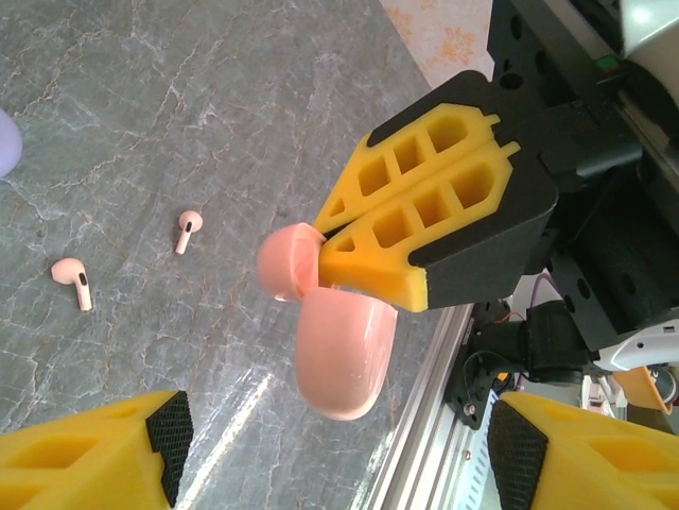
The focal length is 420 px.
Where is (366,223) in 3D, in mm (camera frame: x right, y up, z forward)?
(9, 9, 122)

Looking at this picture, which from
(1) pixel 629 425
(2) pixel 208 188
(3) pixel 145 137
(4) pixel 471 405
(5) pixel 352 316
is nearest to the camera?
(1) pixel 629 425

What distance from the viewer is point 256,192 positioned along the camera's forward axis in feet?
1.166

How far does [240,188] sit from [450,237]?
26.7 centimetres

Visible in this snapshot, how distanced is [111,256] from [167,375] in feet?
0.282

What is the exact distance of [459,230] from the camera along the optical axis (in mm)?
106

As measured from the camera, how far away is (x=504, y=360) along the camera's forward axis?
48.5cm

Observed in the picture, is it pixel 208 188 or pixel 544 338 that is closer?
pixel 208 188

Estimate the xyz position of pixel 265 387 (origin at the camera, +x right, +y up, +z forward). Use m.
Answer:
(-0.053, -0.102, 0.324)

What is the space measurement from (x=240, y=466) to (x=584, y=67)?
0.306 meters

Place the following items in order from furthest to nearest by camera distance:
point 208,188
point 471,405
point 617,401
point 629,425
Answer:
point 617,401 → point 471,405 → point 208,188 → point 629,425

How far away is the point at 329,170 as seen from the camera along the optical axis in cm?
42.2

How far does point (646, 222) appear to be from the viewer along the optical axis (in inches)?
4.26

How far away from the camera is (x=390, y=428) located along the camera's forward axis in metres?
0.407

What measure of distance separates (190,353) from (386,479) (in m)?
0.229

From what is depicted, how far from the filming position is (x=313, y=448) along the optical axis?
1.125 ft

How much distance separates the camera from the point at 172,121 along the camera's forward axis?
0.315 meters

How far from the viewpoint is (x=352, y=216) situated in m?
0.125

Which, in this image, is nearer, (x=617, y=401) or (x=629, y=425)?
(x=629, y=425)

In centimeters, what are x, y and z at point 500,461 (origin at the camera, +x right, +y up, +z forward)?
(3.4, -4.2, 8.5)

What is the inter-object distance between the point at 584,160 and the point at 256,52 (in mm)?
360

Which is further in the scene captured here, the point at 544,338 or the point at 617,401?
the point at 617,401
